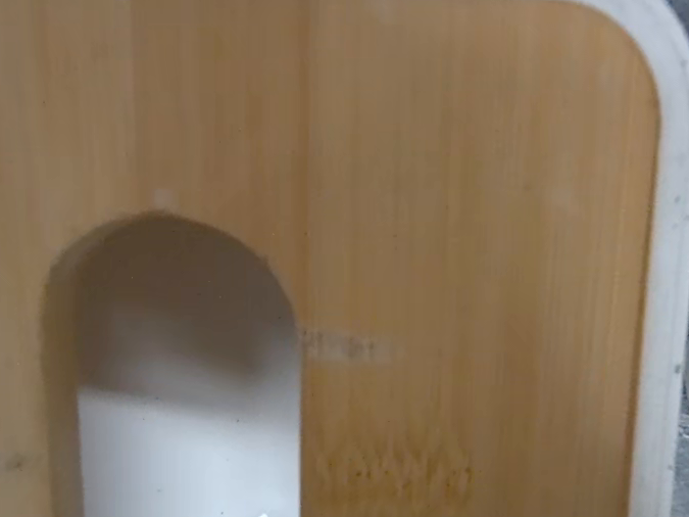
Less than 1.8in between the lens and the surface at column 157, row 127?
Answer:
nope
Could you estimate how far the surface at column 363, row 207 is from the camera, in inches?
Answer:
around 3.1in
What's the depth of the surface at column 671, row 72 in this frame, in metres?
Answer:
around 0.076m
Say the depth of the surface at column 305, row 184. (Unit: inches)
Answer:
around 3.1in
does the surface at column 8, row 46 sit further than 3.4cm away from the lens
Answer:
yep
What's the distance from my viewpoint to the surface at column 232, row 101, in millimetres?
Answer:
around 79mm
